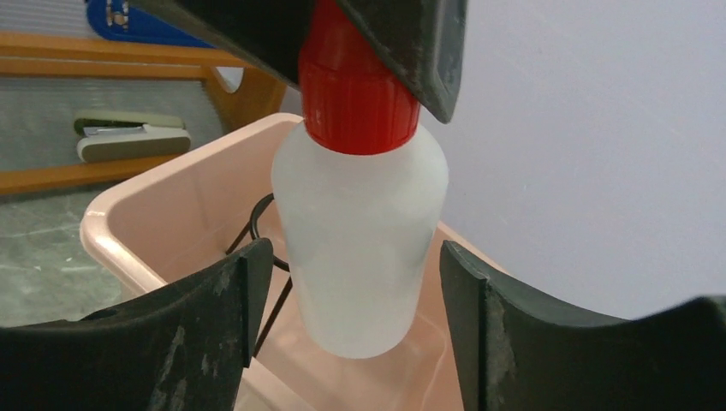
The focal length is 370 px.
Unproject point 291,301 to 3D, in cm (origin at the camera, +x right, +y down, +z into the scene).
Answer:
(-8.2, 10.3, 38.8)

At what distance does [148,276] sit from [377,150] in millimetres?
170

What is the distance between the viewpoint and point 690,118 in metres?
0.33

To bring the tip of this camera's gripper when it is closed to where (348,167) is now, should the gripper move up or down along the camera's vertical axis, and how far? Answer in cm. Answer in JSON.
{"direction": "up", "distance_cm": 2.9}

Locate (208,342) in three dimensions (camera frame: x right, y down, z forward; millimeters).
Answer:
(-41, 35, 94)

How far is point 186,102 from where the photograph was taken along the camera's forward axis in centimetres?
50.8

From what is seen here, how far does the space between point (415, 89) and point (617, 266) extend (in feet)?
1.47

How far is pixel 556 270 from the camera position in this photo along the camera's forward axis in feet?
1.52

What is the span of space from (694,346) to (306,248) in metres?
0.09

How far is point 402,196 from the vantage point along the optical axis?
0.11 meters

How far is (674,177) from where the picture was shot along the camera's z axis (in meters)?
0.36

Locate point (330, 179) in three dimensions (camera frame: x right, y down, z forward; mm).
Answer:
(-11, -7, 101)

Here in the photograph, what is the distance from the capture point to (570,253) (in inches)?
17.50

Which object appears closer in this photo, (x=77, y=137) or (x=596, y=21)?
(x=596, y=21)

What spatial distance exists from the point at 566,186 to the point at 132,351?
0.44 meters

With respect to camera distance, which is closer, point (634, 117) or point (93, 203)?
point (93, 203)

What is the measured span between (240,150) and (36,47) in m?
0.15

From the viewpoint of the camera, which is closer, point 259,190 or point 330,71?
point 330,71

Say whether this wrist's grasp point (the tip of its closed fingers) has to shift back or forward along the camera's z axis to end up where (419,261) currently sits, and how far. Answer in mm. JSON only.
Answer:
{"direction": "back", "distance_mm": 21}

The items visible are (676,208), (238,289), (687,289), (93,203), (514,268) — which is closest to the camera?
(238,289)

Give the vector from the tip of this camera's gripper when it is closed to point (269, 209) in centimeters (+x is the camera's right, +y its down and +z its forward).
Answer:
(-10.7, -1.2, 26.8)

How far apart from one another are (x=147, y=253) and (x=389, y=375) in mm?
253

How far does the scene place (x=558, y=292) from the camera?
474mm

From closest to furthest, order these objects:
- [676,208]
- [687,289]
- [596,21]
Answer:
[596,21] < [676,208] < [687,289]

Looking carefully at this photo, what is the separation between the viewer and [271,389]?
191 mm

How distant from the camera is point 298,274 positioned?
0.12 metres

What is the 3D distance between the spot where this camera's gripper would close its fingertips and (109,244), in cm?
14.9
